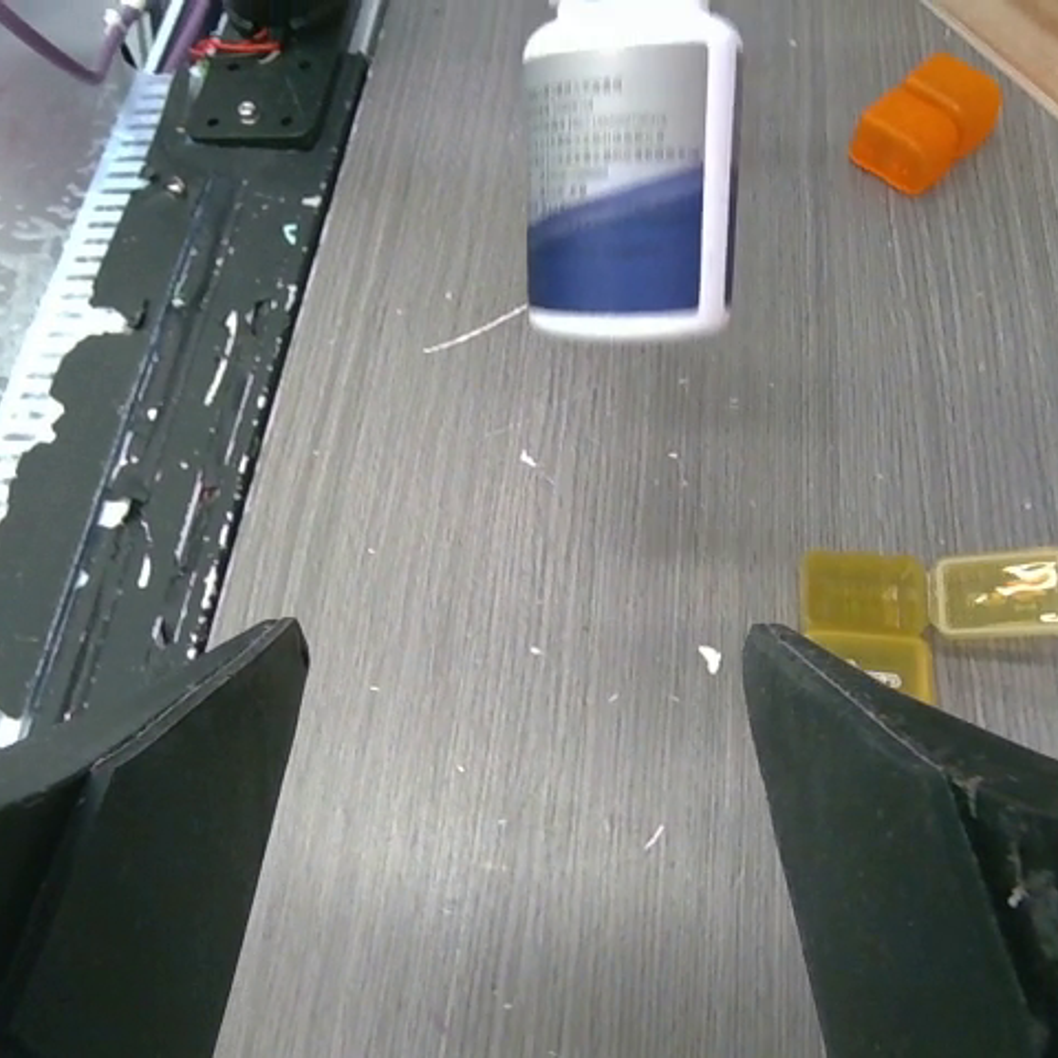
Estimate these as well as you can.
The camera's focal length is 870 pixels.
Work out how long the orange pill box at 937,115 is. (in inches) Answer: 2.5 inches
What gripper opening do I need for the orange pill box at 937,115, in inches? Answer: 1.6 inches
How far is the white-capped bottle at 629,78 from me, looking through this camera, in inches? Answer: 7.0 inches
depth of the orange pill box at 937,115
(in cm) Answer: 36.6 centimetres
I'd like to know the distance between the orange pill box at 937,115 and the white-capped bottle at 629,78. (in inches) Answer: 10.1 inches
